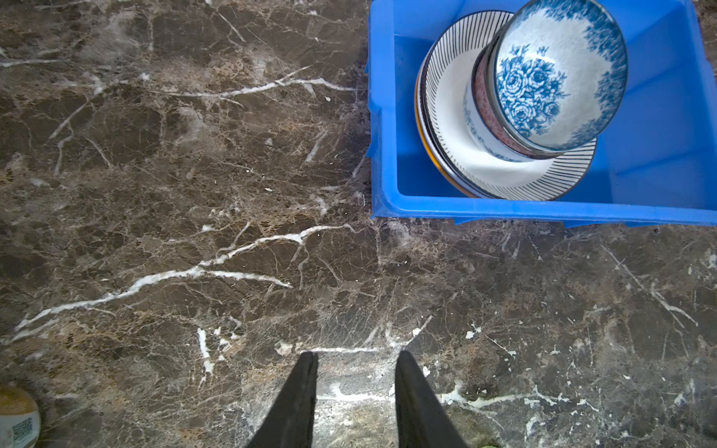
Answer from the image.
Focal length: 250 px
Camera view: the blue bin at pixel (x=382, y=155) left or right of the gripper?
Right, judging by the image.

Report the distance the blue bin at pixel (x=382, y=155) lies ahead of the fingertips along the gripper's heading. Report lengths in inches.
Still 5.1 inches.

